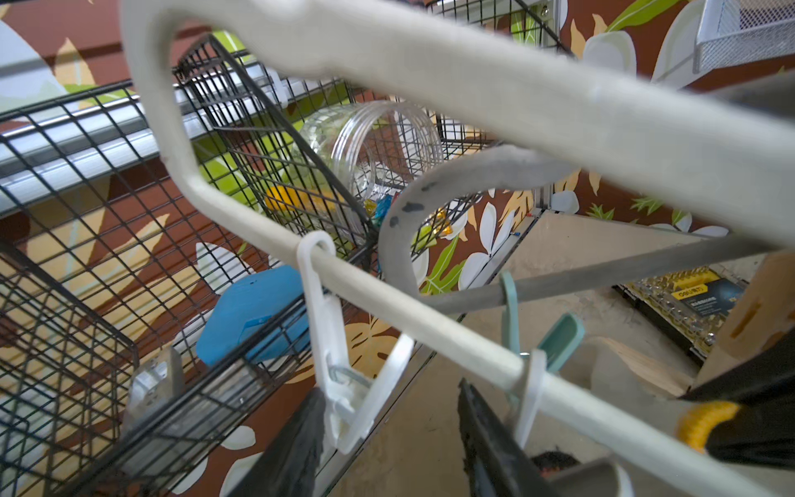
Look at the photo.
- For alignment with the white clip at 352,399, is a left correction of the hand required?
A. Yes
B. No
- A
